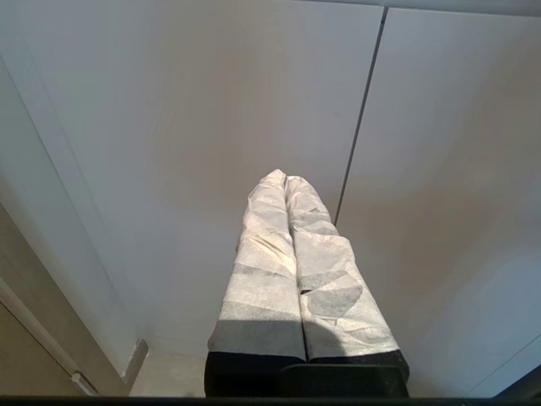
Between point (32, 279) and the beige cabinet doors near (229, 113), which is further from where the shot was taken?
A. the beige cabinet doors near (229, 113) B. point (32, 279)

B

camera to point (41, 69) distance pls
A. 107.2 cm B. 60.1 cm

B

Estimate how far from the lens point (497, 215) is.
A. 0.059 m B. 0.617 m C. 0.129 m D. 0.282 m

B

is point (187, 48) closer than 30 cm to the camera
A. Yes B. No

B

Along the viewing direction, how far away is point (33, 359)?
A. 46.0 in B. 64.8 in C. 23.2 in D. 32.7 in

D

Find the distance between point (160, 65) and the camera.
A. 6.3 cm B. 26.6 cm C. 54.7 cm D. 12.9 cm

C

